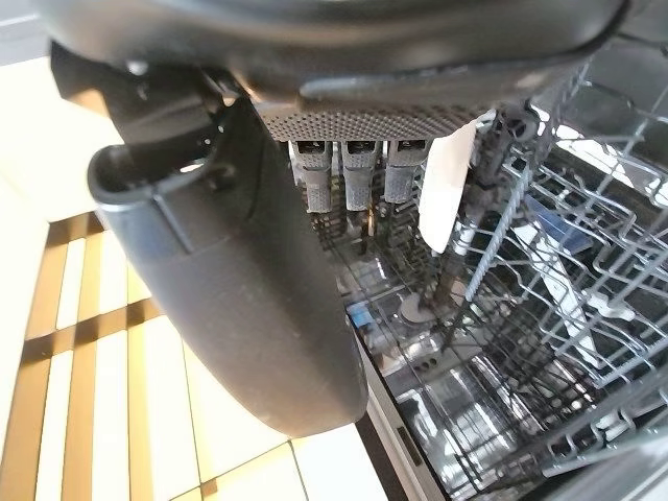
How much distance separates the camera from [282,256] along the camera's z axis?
60mm

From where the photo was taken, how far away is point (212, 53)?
0.042m

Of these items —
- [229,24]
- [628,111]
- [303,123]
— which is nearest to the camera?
[229,24]

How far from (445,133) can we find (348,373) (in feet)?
0.242

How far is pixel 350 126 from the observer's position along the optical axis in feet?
0.280

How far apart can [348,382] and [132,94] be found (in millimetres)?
80

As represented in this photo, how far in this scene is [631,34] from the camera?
207mm

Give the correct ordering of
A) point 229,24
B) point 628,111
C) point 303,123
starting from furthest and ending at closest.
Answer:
point 628,111, point 303,123, point 229,24

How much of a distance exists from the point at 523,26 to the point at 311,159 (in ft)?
0.336

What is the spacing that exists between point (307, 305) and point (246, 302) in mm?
14

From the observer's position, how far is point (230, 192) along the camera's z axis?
0.051 metres

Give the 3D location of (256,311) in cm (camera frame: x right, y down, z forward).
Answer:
(-1.5, 1.0, 6.1)

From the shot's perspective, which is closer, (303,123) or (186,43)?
(186,43)

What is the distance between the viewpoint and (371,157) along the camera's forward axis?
0.143m

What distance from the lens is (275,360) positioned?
7.0 cm

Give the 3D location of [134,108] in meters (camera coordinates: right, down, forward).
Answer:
(-0.029, -0.022, 0.046)

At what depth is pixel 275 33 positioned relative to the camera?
0.040 m

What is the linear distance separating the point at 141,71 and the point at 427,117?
61 mm

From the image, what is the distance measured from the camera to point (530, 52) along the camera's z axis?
0.044 metres

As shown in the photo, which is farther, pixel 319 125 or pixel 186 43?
pixel 319 125

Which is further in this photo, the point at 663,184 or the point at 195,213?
the point at 663,184

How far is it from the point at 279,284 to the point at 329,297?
0.018 meters

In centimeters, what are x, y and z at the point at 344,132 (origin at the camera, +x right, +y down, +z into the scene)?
(0.3, -3.7, 8.9)
